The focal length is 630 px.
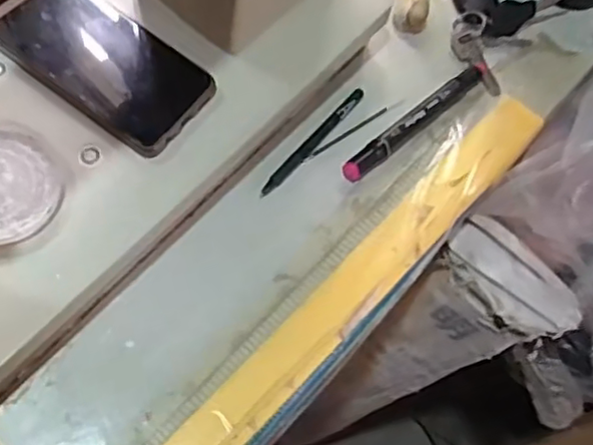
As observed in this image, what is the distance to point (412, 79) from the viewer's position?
0.572 m

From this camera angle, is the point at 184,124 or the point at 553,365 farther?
the point at 553,365

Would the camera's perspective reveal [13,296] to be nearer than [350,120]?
Yes

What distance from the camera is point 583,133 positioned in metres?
0.535

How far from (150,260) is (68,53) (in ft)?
0.526

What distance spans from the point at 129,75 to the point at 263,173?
127mm

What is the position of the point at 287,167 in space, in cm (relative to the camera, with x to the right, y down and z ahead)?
(-1.0, -4.1, 51.3)

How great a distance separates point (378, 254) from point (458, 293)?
0.137 metres

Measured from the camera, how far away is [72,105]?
44.2 centimetres

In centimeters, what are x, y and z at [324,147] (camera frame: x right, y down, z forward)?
(1.8, -5.7, 52.6)

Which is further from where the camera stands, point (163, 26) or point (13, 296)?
point (163, 26)

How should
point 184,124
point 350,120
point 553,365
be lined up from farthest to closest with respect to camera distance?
point 553,365 → point 350,120 → point 184,124

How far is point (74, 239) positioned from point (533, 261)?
392 mm

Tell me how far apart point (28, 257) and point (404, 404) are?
0.954m

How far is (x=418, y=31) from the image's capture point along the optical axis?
590mm

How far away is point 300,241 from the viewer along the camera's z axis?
49.4 centimetres

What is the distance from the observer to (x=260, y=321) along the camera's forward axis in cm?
46.1

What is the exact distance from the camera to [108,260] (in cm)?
40.2

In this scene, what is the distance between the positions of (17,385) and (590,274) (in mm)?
471

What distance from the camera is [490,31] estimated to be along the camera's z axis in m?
0.599

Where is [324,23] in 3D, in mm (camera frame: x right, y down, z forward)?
(16, -149, 520)

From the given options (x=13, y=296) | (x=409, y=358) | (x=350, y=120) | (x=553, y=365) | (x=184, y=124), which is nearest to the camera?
(x=13, y=296)

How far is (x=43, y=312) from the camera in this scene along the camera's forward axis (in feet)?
1.237
